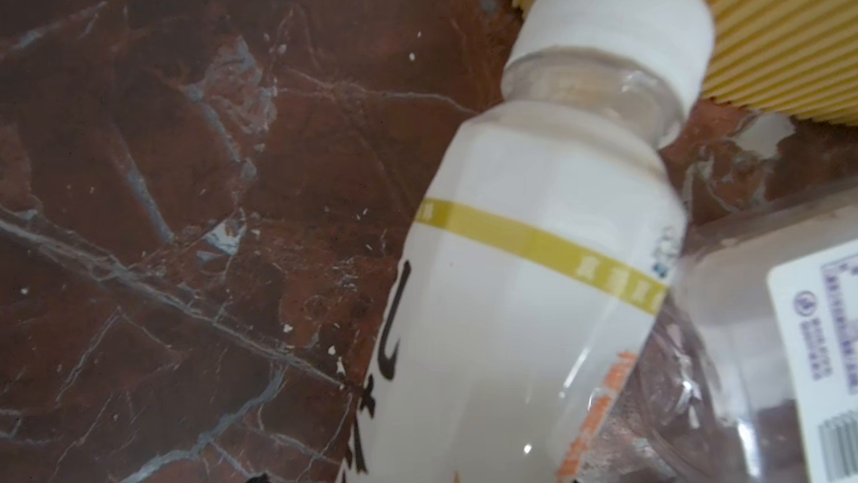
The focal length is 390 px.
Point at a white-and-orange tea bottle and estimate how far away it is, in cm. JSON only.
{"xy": [545, 240], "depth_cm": 6.6}
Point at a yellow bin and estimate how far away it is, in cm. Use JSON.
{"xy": [839, 15], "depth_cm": 7.5}
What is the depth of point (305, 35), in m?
0.117
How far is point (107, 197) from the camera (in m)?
0.120
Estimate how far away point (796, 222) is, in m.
0.086
